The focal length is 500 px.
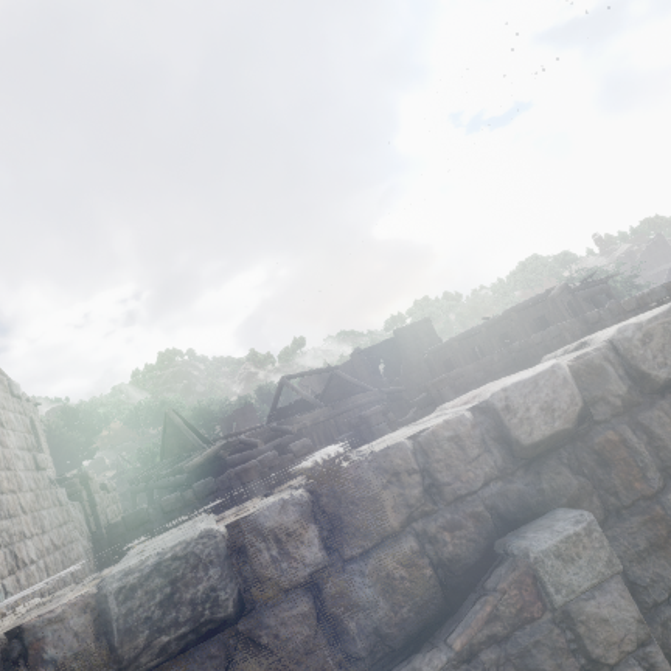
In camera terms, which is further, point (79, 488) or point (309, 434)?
point (309, 434)

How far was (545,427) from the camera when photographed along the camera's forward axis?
3210 mm

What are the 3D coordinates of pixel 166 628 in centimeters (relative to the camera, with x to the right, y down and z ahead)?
(-84, 141, 244)

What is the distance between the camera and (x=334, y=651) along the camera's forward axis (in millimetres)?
2671

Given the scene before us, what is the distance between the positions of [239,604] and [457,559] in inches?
47.9

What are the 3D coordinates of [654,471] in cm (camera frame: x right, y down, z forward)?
(192, 81, 342)

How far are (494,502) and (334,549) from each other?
0.99m

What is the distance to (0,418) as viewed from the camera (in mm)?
10273

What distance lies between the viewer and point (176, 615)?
247 centimetres

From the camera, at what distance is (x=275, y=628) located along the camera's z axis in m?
2.64

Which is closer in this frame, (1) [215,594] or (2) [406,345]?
(1) [215,594]

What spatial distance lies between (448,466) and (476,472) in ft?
0.56

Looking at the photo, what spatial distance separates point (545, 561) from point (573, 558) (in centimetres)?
15

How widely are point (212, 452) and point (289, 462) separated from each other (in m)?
11.4

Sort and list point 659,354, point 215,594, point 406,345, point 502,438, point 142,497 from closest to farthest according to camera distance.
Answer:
point 215,594, point 502,438, point 659,354, point 406,345, point 142,497

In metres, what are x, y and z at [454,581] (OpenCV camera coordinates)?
(0.62, 1.33, 2.94)

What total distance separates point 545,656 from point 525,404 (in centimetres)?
125

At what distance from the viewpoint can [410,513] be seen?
297 centimetres

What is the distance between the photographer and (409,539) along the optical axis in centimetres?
293

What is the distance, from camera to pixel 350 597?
275cm

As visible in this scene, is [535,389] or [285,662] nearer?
[285,662]

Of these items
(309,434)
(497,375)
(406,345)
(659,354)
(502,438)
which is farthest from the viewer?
(406,345)

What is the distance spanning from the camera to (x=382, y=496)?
2.95m
